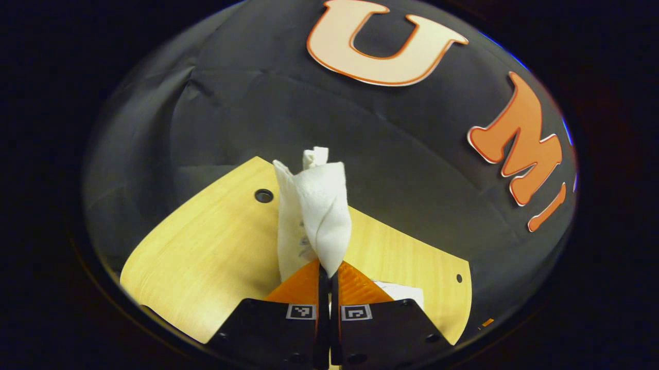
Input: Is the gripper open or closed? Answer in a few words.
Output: Closed, pinching something
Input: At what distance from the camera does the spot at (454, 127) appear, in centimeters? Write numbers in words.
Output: Twenty-five centimetres.
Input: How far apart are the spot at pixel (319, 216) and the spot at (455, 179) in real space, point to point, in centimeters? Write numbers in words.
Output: Forty-one centimetres.
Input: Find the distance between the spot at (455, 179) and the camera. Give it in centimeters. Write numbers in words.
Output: Thirty-four centimetres.
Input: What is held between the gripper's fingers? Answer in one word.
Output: Cloth
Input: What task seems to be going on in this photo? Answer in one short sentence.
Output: A gripper is picking up or handling a piece of white cloth.
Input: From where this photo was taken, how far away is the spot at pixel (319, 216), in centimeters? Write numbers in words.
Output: Eleven centimetres.
